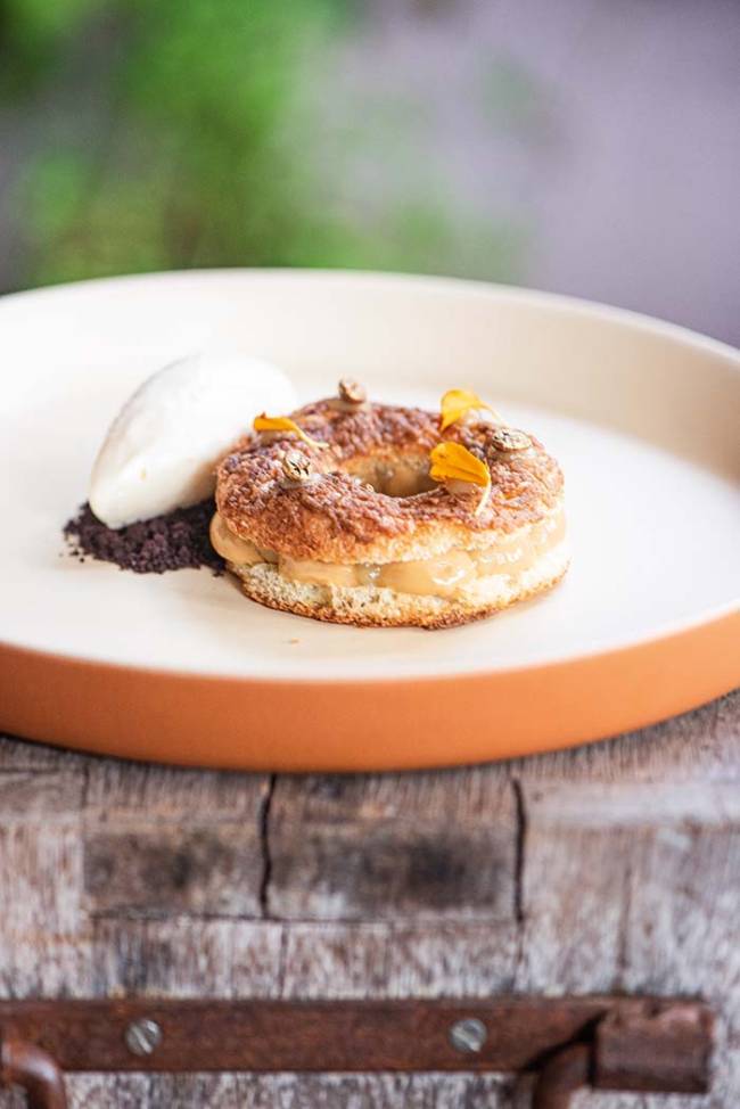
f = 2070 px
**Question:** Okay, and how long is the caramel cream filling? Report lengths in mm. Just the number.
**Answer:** 78

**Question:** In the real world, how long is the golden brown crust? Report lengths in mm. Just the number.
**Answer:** 82

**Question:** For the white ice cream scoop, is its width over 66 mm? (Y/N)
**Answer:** N

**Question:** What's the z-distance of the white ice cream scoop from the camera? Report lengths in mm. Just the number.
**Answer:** 537

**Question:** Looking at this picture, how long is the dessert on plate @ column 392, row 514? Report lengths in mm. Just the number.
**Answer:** 82

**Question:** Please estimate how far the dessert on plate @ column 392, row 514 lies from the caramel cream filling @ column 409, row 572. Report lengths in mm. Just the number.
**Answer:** 14

